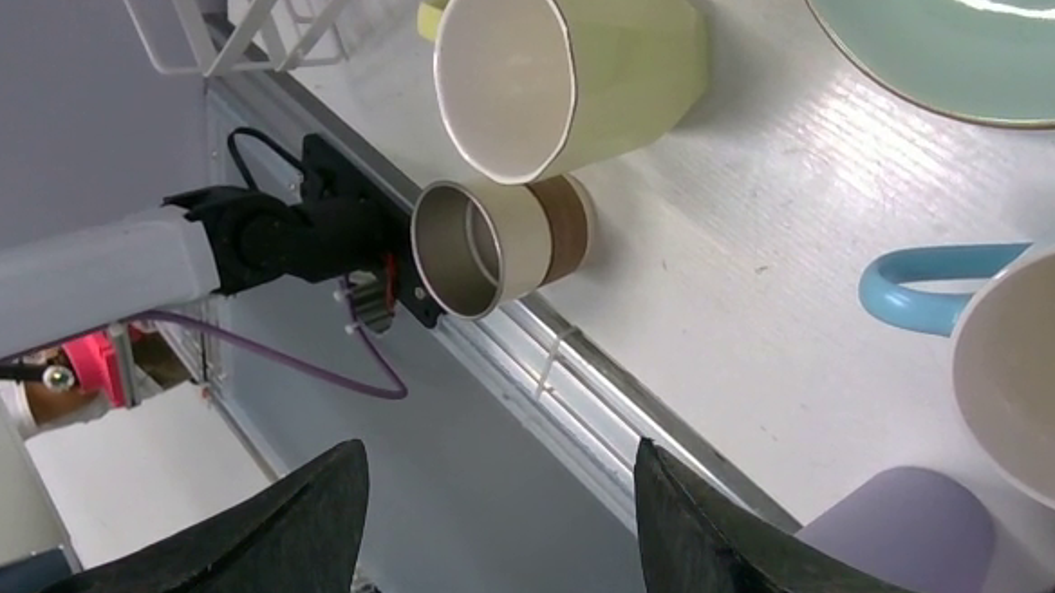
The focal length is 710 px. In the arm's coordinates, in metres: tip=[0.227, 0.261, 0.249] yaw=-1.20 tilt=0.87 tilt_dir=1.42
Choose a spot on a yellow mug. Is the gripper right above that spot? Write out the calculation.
Yellow mug: at (611, 67)
Going straight down, the gripper lands at: (923, 226)
Offset right in the picture: about -0.095 m
Offset up in the picture: about 0.061 m
Picture right, in the arm's axes = (cos(yaw), sin(yaw)) = (cos(-1.20), sin(-1.20)) = (0.362, -0.932)
Picture up, in the arm's axes = (-sin(yaw), cos(yaw)) = (0.932, 0.362)
Move = offset right * picture right + offset up * picture up = -0.095 * (0.362, -0.932) + 0.061 * (0.932, 0.362) = (0.022, 0.111) m
Goal = tip + move = (0.227, 0.261) + (0.022, 0.111) = (0.249, 0.372) m
Distance to move = sqrt(0.022^2 + 0.111^2) = 0.113 m
Lined up (within 0.02 m)? 0.113 >= 0.02, so no
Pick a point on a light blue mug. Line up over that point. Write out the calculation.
Light blue mug: at (1017, 333)
Going straight down, the gripper lands at: (923, 226)
Offset right in the picture: about 0.055 m
Offset up in the picture: about -0.007 m
Picture right, in the arm's axes = (cos(yaw), sin(yaw)) = (cos(-1.20), sin(-1.20)) = (0.362, -0.932)
Picture up, in the arm's axes = (-sin(yaw), cos(yaw)) = (0.932, 0.362)
Move = offset right * picture right + offset up * picture up = 0.055 * (0.362, -0.932) + (-0.007) * (0.932, 0.362) = (0.013, -0.054) m
Goal = tip + move = (0.227, 0.261) + (0.013, -0.054) = (0.240, 0.207) m
Distance to move = sqrt(0.013^2 + (-0.054)^2) = 0.056 m
Lined up before the move (within 0.02 m)? 0.056 >= 0.02, so no
